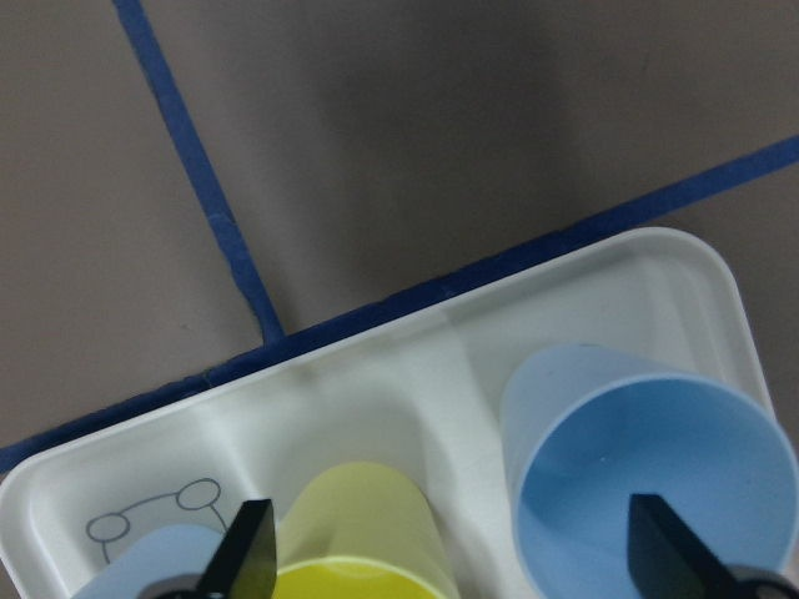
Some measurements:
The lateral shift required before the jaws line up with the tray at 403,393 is 1.3 centimeters left.
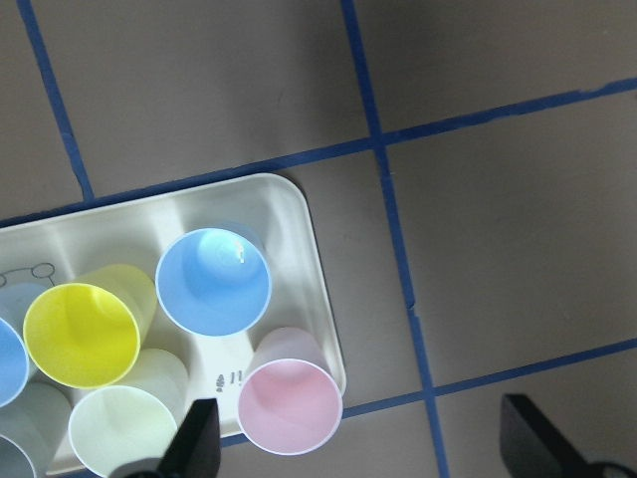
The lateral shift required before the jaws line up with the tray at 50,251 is 23.6 centimeters left.
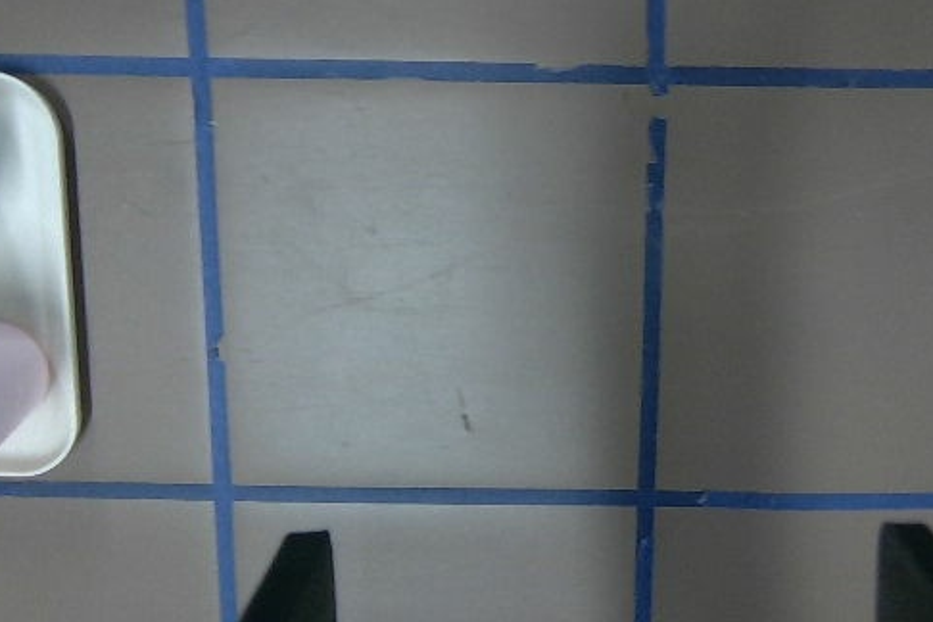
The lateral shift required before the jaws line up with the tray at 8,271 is 29.9 centimeters left.
